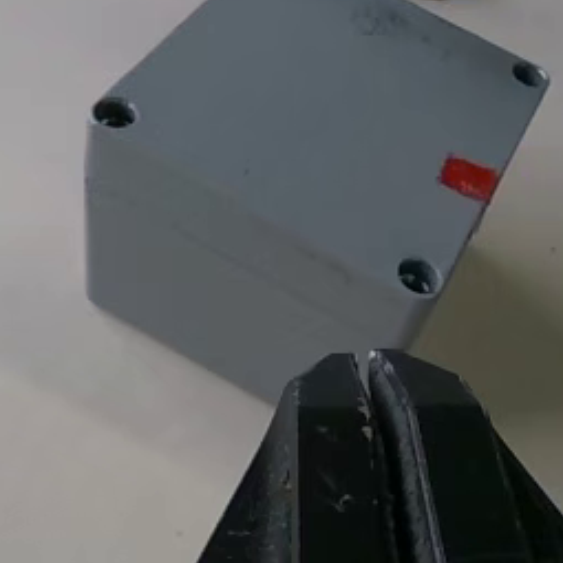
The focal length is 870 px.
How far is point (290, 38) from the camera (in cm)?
18.1
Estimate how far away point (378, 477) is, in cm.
7.1
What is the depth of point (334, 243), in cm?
15.4
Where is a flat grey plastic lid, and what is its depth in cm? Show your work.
Location: (334, 87)
Edges: (178, 30), (487, 191)
Apparent size = sqrt((487 - 178)**2 + (191 - 30)**2) = 348 px
Actual size ~ 6.9 cm
Distance from the camera = focal length * actual size / apparent size = 870 * 6.9 / 348 = 17.2 cm
